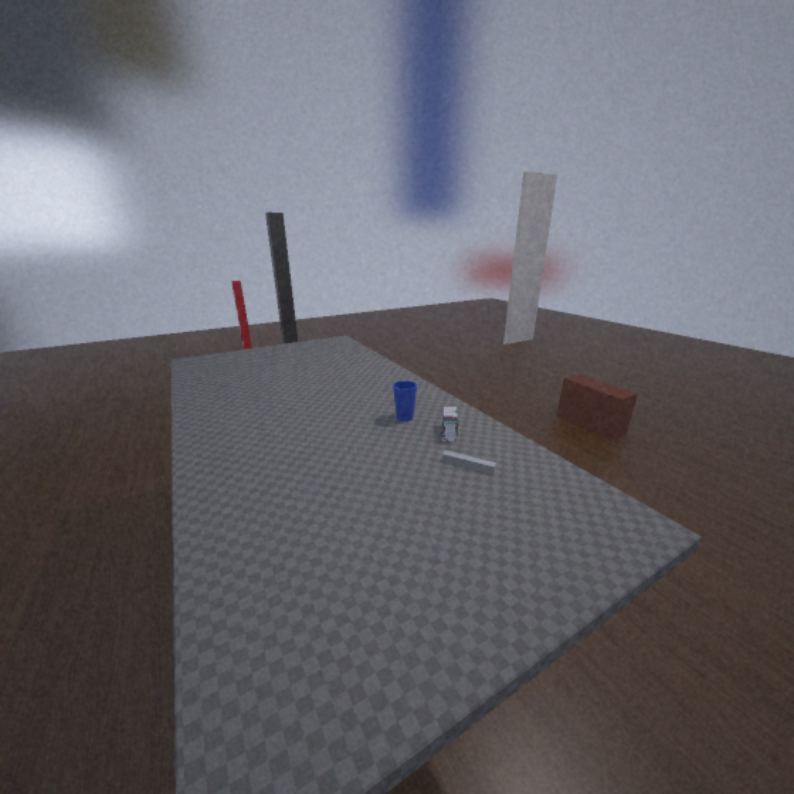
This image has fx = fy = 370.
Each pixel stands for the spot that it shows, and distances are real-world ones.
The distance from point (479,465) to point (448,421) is 4.5 inches.
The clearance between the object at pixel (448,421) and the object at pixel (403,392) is 2.5 inches.
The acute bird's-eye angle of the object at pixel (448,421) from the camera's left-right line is 85 degrees.
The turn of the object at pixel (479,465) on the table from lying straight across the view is 26 degrees.
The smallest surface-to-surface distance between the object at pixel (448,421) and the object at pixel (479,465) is 2.3 inches.
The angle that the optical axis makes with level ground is 24 degrees.
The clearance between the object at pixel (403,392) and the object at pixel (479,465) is 6.0 inches.
